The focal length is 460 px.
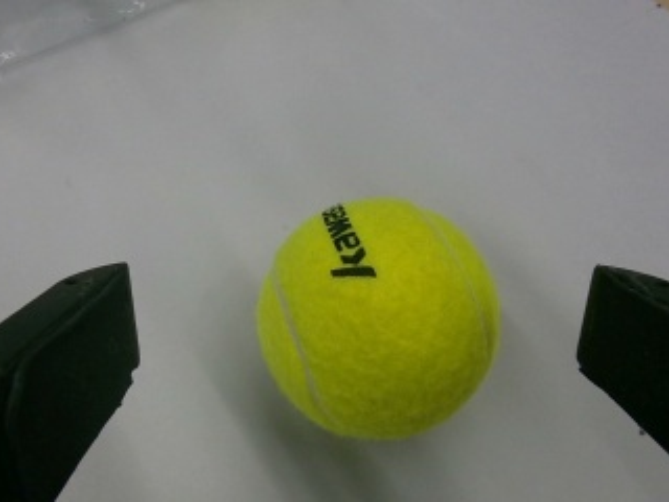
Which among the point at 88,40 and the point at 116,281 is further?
the point at 88,40

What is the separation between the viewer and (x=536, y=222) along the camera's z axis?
0.610ft

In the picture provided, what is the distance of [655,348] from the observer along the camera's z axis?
7.6 cm

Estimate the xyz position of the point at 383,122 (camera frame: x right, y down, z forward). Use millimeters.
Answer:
(22, -57, 204)

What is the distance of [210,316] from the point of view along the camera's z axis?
0.532 feet

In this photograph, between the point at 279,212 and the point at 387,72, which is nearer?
the point at 279,212

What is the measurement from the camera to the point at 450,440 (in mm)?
150

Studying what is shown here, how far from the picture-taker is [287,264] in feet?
0.38

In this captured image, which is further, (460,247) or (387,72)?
(387,72)

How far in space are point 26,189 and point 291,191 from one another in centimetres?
10.9

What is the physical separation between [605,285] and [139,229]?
0.512ft

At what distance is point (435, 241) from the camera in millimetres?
110

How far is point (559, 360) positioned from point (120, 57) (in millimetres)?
230

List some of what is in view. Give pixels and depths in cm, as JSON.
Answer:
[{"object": "fuzzy yellow tennis ball", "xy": [379, 316], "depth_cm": 9.9}]

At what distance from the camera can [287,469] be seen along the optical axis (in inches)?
5.64

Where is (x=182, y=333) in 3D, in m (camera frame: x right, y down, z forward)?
(-0.054, 0.029, 0.159)

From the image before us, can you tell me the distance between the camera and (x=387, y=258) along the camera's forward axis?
0.341ft
